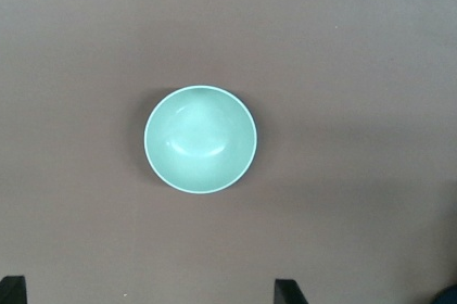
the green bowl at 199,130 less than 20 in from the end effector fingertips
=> yes
